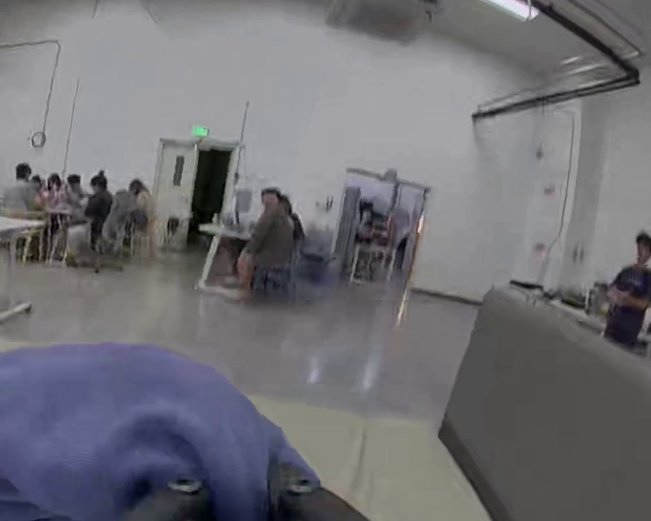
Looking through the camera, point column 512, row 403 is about 0.883 metres away.
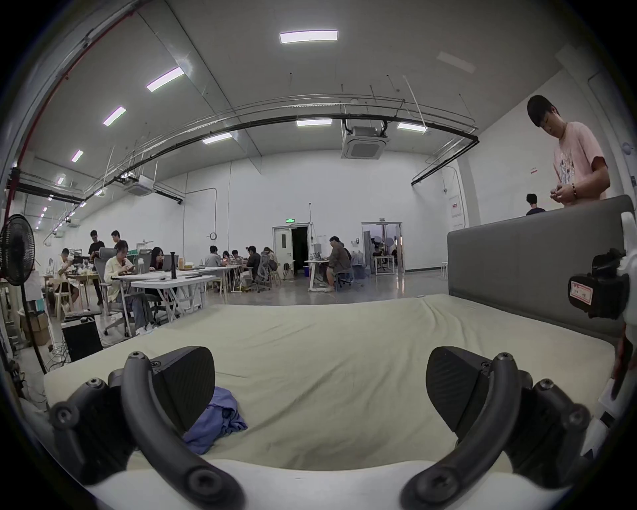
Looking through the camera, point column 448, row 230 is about 6.948 metres away.
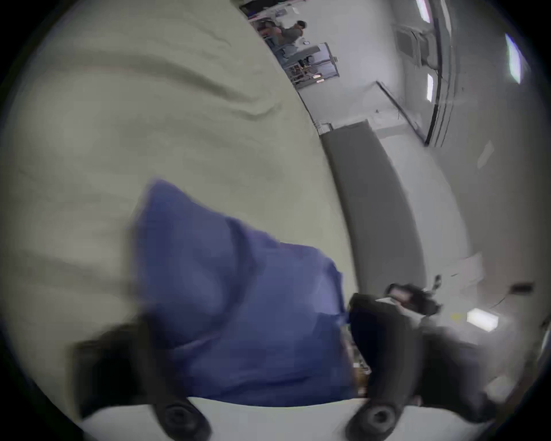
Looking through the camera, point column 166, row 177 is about 0.097 metres away.
